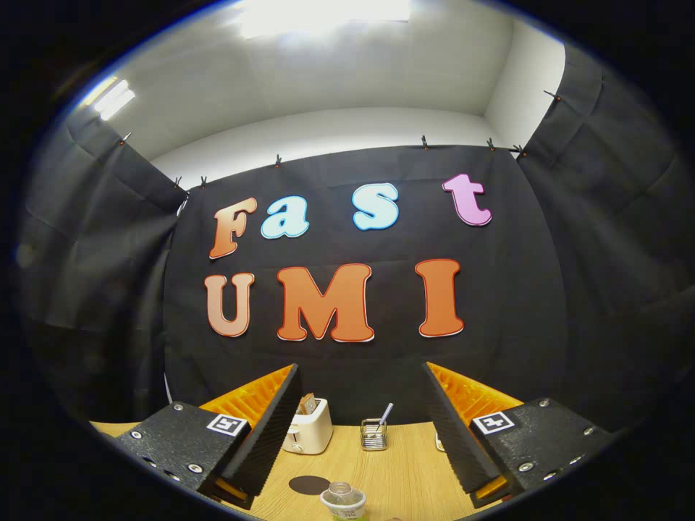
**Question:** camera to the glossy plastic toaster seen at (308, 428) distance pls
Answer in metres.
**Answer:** 0.414 m

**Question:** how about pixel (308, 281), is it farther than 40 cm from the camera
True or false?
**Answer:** true

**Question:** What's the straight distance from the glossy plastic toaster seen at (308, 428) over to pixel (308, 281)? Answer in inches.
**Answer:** 21.3 in

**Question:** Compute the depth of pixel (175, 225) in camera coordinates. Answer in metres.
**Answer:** 1.239 m

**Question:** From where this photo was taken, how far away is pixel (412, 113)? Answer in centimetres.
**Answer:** 174.3 cm

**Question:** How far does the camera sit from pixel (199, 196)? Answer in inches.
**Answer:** 51.7 in

